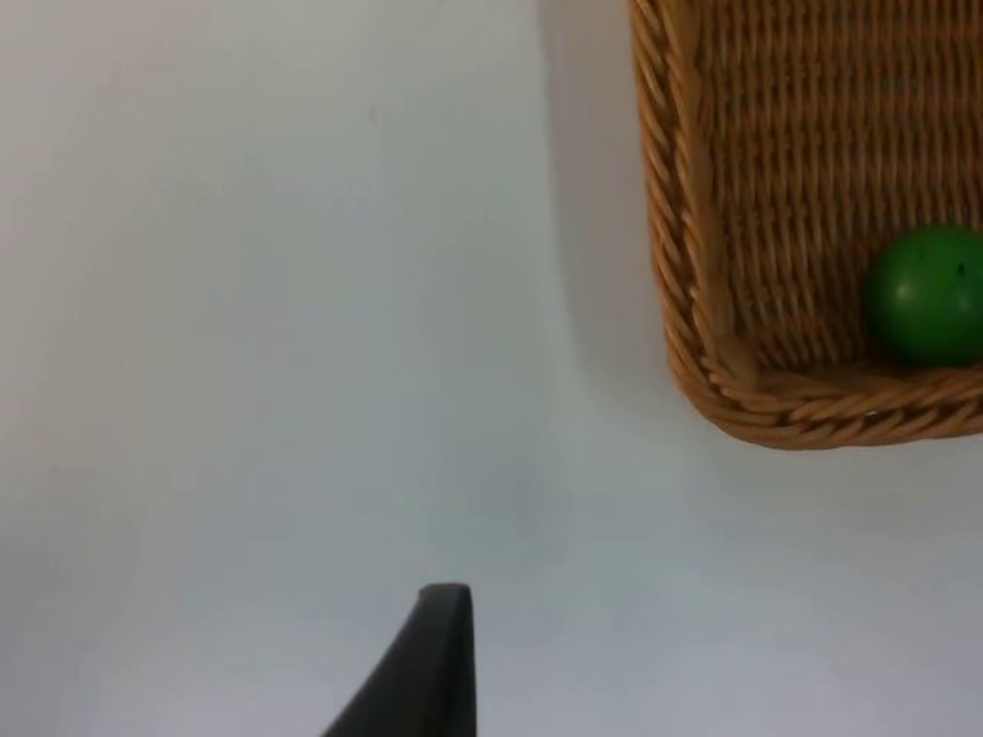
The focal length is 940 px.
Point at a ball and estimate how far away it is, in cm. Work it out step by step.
Position in the image: (928, 295)
Opposite edges: (924, 228), (924, 364)
Apparent span = 364 − 228 = 136 px
Actual span ≈ 4.2 cm
Depth = focal length × actual span ÷ apparent span = 940 × 4.2 ÷ 136 = 29.0 cm
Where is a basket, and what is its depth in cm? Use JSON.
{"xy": [678, 232], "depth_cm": 27.5}
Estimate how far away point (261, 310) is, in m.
0.328
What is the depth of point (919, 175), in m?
0.331
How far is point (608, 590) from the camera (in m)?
0.315
